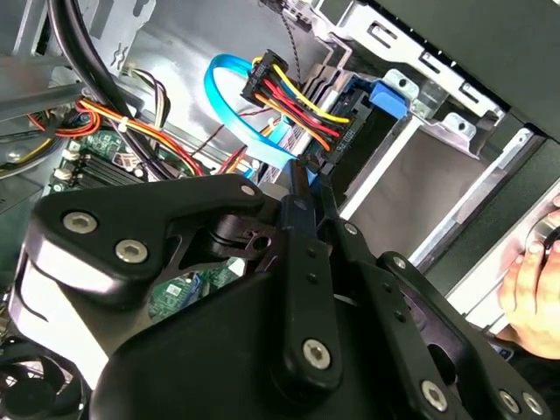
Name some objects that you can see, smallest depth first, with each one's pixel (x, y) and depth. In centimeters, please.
- black power connector: [263, 68]; 15.4 cm
- black cable: [67, 26]; 16.7 cm
- orange wire bundle: [100, 110]; 20.6 cm
- orange wire bundle: [234, 161]; 25.3 cm
- orange wire bundle: [94, 123]; 26.3 cm
- black cooling fan: [36, 383]; 30.0 cm

